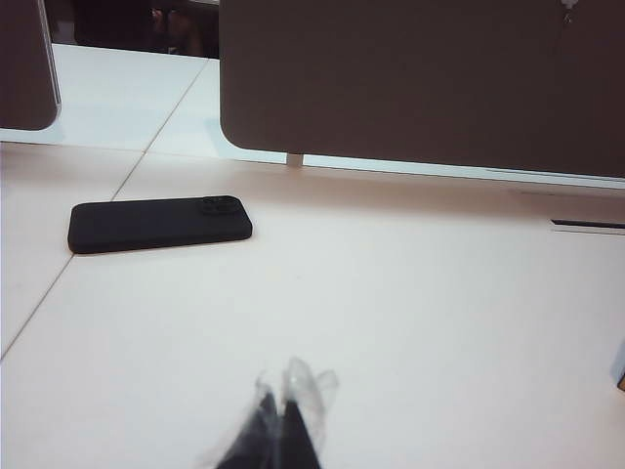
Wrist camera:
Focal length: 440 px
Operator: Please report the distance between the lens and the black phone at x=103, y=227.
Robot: 40.5 centimeters.
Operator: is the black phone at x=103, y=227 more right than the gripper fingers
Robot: No.
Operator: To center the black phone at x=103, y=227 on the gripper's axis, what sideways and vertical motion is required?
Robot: Left 19.2 centimeters and down 11.0 centimeters.
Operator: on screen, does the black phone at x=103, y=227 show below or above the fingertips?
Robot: Above.
